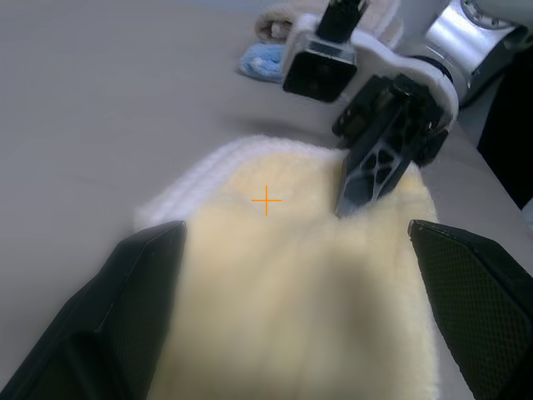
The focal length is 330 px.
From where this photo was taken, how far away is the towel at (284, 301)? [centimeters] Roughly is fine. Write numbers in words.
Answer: eleven centimetres
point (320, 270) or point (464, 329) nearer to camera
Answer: point (464, 329)
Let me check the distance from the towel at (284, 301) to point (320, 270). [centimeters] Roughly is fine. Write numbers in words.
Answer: two centimetres
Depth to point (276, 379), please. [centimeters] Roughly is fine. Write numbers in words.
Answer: ten centimetres
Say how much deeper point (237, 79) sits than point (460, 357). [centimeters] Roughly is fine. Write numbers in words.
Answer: thirty centimetres
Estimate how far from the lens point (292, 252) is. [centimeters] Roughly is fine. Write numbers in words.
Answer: thirteen centimetres
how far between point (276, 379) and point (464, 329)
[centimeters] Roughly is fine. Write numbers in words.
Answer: six centimetres
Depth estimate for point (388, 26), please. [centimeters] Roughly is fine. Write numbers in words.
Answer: thirty-four centimetres
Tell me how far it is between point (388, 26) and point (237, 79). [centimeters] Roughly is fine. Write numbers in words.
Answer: seventeen centimetres
